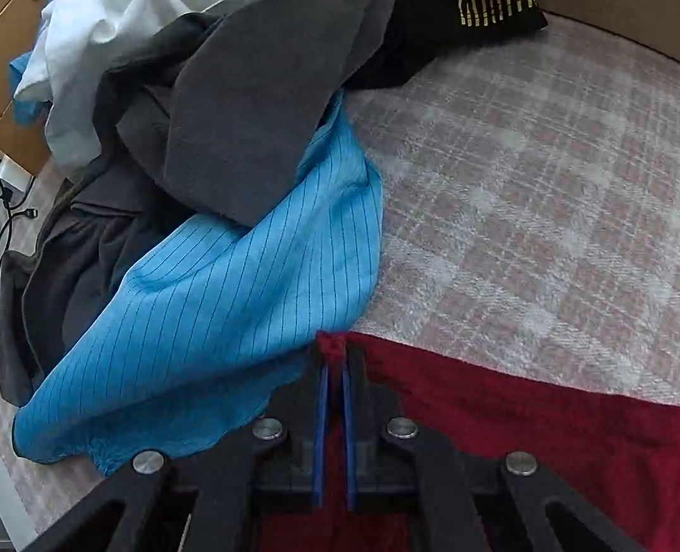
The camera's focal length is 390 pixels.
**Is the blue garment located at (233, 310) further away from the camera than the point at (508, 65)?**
No.

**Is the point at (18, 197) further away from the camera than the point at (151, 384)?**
Yes.

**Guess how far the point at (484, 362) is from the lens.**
~0.148 m.

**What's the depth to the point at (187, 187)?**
~0.134 m.

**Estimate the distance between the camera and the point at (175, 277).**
~0.133 m.

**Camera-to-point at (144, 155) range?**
~0.146 m.

